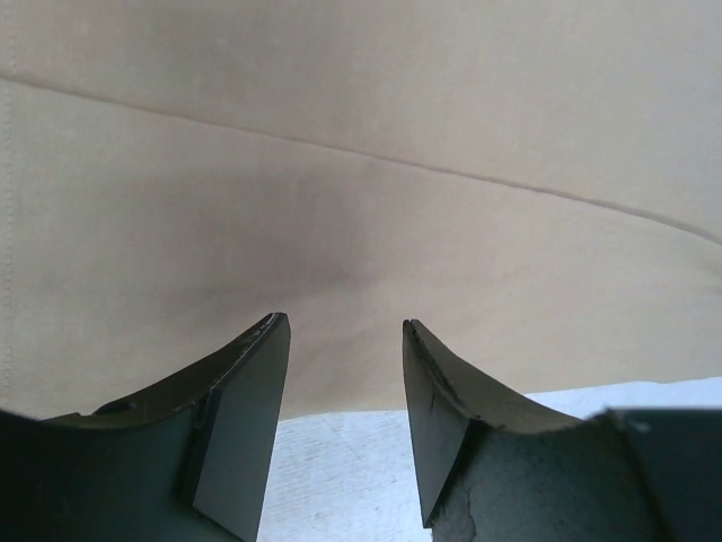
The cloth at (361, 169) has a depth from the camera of 0.17 m.
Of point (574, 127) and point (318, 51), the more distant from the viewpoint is point (574, 127).
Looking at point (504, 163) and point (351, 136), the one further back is point (504, 163).
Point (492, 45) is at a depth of 0.17 m.
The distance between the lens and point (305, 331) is 0.19 m.
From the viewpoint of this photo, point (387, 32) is 0.16 m away.
